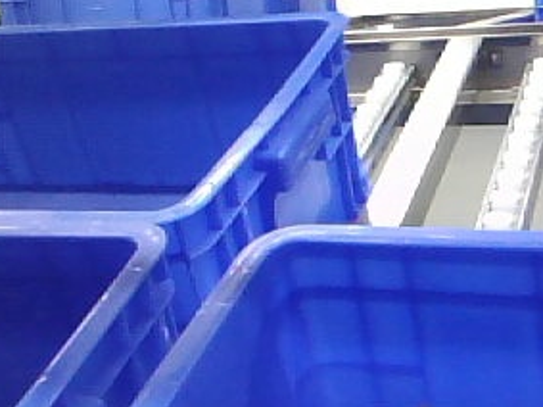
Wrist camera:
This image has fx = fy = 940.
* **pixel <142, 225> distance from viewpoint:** 52.0 cm
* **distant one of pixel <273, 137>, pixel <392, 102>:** pixel <392, 102>
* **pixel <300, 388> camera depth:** 50.8 cm
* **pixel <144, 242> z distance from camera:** 50.3 cm
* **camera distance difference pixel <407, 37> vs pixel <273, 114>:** 50.9 cm
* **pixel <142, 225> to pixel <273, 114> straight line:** 14.6 cm
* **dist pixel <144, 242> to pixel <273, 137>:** 14.8 cm
